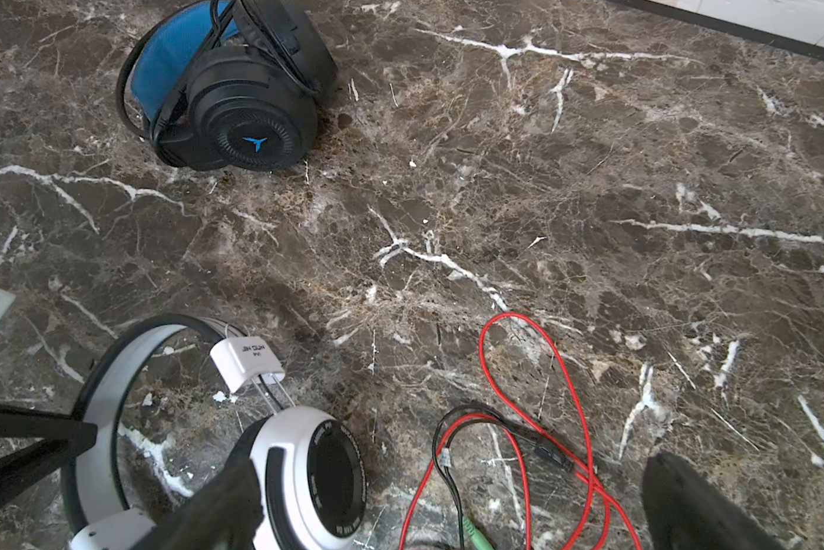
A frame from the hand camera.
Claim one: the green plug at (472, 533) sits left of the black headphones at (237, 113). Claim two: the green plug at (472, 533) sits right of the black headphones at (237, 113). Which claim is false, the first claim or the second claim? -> the first claim
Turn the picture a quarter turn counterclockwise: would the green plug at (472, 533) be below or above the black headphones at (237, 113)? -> above
